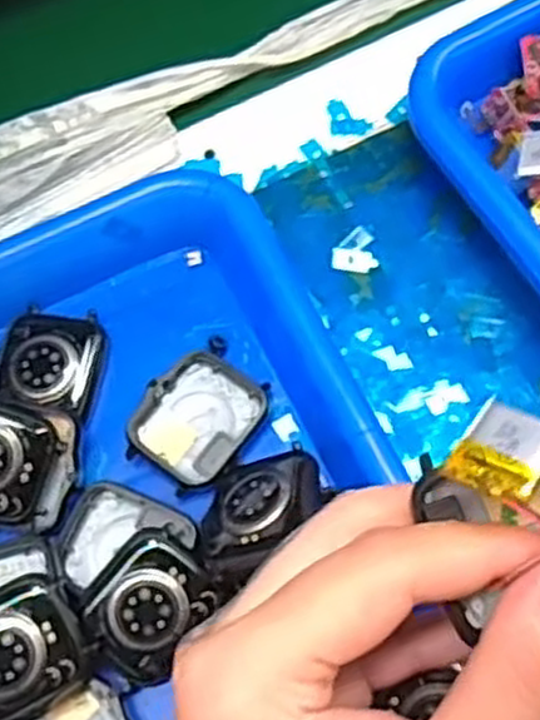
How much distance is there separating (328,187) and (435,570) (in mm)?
211

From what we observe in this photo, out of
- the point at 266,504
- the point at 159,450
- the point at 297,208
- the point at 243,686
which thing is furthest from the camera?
the point at 297,208

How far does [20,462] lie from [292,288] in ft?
0.36

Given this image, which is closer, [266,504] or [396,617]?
[396,617]

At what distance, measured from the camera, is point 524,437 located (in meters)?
0.19

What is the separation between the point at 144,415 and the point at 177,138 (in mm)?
120

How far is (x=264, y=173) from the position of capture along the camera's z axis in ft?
1.22

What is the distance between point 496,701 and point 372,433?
0.423 ft

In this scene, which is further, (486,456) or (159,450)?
(159,450)

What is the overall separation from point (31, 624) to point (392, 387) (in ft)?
0.47

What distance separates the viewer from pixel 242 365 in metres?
0.34

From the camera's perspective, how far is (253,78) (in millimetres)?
389

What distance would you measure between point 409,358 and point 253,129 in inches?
4.69

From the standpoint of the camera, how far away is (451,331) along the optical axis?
339mm

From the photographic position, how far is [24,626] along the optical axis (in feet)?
0.93

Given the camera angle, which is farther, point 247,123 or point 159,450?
point 247,123

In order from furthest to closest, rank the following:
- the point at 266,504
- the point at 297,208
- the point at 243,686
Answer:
the point at 297,208
the point at 266,504
the point at 243,686

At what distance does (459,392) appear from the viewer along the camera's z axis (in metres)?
0.33

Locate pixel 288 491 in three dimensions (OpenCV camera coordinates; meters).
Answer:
(0.006, 0.042, 0.292)

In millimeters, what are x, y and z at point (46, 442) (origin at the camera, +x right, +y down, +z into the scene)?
(-75, 28, 317)

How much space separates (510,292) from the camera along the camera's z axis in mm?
340

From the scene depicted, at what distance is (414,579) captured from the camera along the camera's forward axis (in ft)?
0.61

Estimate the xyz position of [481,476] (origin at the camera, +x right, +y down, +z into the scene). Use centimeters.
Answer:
(4.4, 2.4, 18.8)
